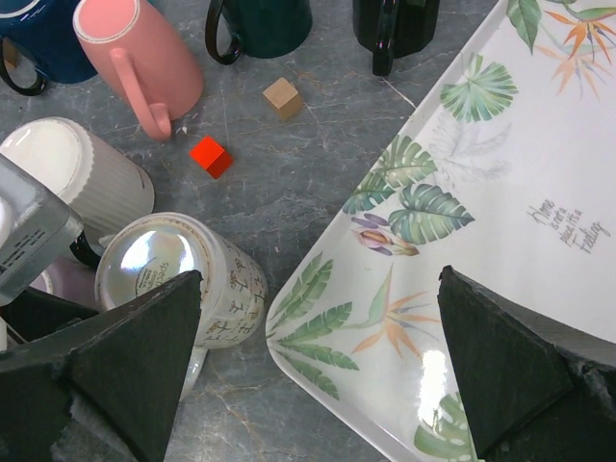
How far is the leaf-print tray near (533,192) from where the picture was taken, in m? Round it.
0.35 metres

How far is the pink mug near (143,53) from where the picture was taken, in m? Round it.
0.35 metres

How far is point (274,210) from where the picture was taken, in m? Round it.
0.38 metres

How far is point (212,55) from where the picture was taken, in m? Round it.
0.40 metres

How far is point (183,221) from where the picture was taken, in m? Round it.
0.27 metres

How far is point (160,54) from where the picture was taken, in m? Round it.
0.36 metres

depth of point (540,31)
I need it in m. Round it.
0.39 metres

